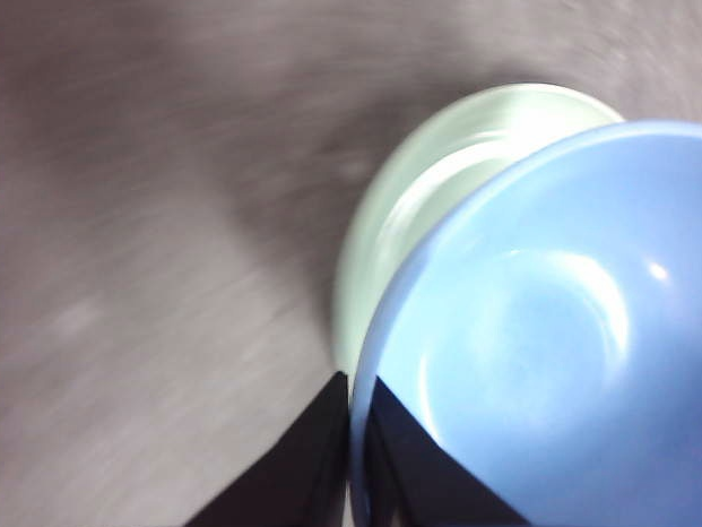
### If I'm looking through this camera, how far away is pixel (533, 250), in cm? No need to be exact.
17

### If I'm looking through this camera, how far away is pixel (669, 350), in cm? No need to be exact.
17

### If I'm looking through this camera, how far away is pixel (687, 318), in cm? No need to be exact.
17

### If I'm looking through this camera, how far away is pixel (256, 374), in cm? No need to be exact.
22

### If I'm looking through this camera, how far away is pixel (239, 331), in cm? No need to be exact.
22

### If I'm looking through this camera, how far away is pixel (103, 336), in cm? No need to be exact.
20

